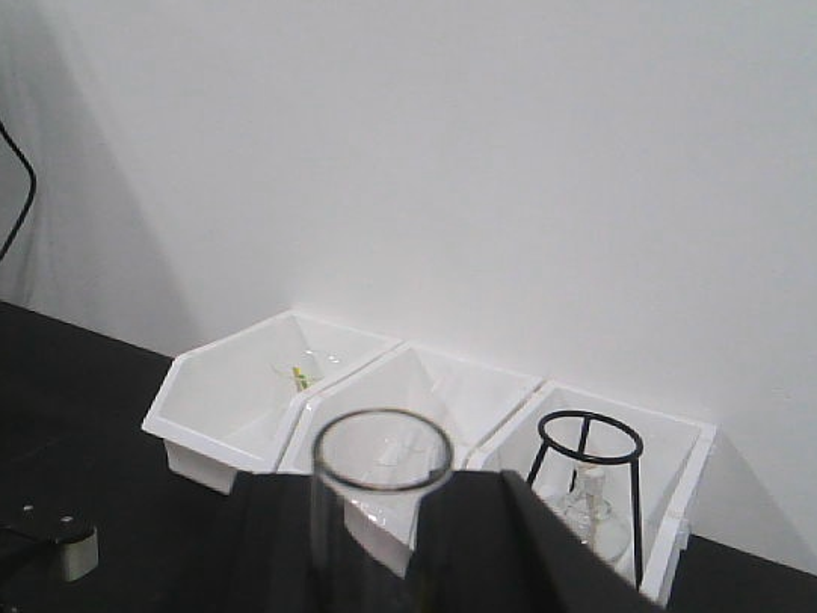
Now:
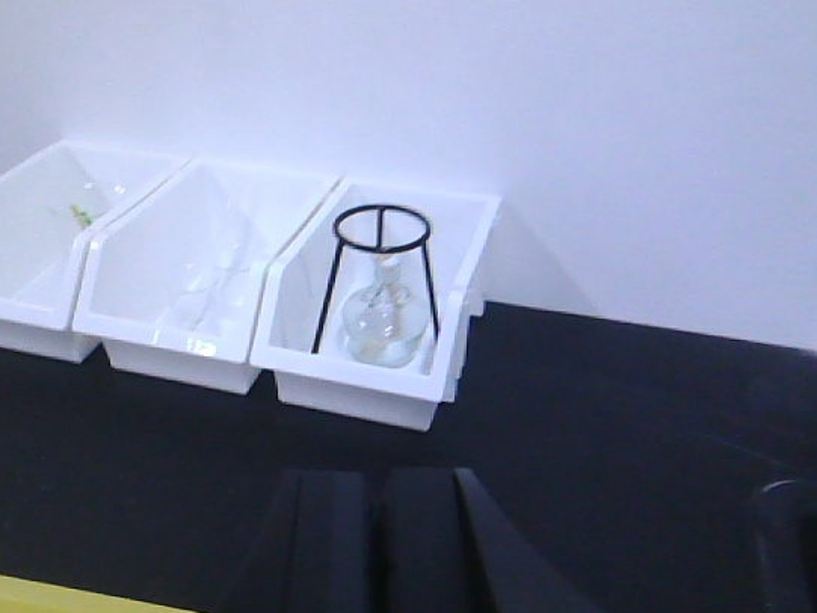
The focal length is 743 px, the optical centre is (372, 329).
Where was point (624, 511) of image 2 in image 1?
out of view
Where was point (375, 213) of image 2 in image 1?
[581, 420]
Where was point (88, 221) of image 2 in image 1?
[304, 383]
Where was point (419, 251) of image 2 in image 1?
[627, 467]
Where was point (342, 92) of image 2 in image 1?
[561, 301]
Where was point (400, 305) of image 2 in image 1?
[598, 520]
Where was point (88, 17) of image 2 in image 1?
[342, 211]
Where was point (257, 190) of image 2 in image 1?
[461, 380]
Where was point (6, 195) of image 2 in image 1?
[239, 349]
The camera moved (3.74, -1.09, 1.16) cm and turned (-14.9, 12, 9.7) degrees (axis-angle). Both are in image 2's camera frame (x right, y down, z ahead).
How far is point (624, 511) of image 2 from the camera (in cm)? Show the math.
Same point in image 1: out of view, so can't triangulate
Depth ~ 53.1 cm
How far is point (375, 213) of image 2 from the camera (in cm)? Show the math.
Same point in image 1: (581, 420)
Lens distortion: small
Corrected for the turn = (581, 420) rotated by (14.9, -12, -9.7) degrees = (417, 203)
Disparity in x = 417 - 375 = 42 px
Pixels from centre = 417 - 372 = 45 px
Depth = (focal length * move right - pixels from centre * move ahead) / disparity = (743 * 3.74 - 45 * 1.16) / 42 = (2778.82 - 52.2) / 42 = 2726.62 / 42 = 64.9 cm
